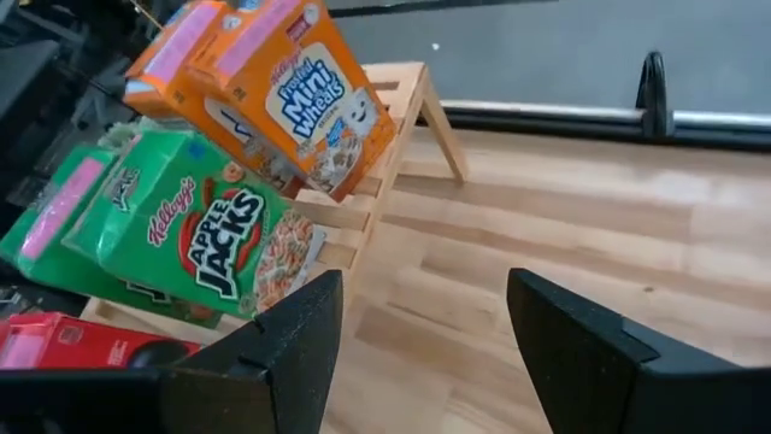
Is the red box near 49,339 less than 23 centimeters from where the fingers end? yes
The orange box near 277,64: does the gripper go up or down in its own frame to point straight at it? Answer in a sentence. In the tool frame, the vertical direction toward the orange box near 277,64 is up.
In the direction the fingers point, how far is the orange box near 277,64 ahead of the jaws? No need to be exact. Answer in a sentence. The forward offset of the orange box near 277,64 from the gripper's fingertips along the tool axis is 12 centimeters.
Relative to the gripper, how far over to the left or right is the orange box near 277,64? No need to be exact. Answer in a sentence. The left/right gap between the gripper fingers and the orange box near 277,64 measures 7 centimeters to the left.
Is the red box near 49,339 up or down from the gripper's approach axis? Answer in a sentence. For pointing at the red box near 49,339, the required vertical shift in the gripper's frame is down.
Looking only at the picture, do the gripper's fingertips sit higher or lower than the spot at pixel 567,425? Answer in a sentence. The gripper's fingertips are higher in the picture.
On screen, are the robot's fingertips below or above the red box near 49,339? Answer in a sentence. The robot's fingertips appear above the red box near 49,339 in the picture.
